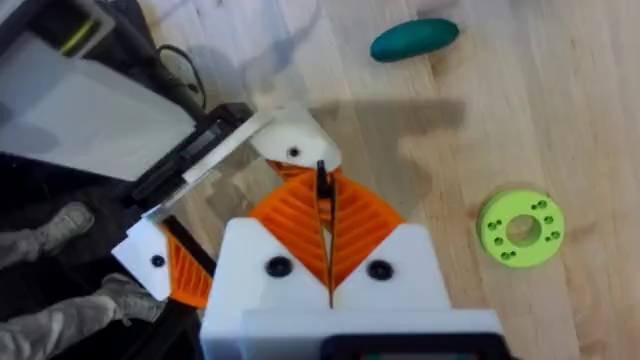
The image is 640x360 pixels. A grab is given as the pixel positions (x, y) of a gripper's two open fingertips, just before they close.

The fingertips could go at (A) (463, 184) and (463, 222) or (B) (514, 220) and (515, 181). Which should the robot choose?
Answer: B

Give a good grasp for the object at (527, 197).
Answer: [[473, 257], [519, 224]]

